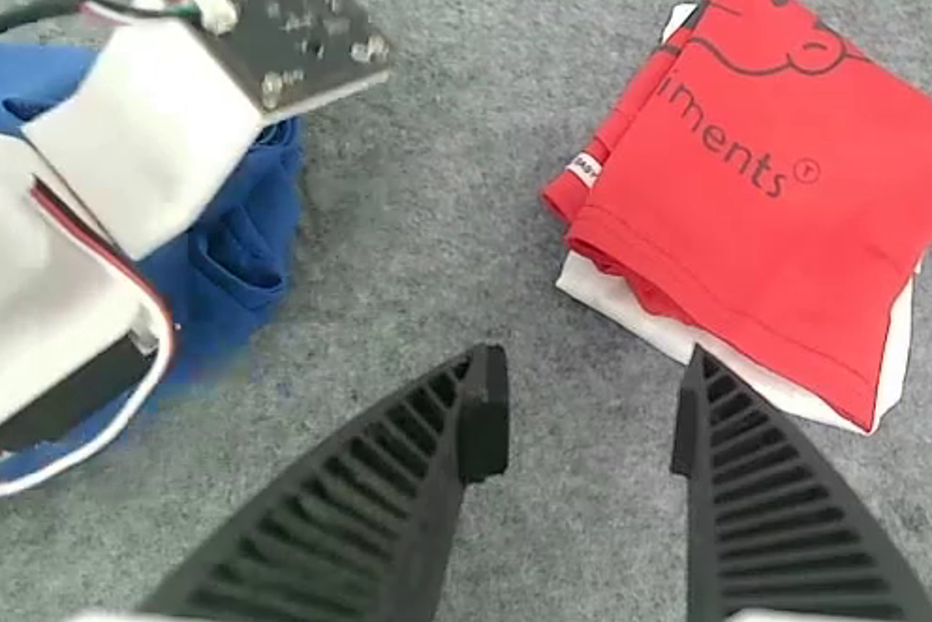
Input: Quick one: is the red shirt under 78 mm wide? Format: JSON
Output: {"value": false}
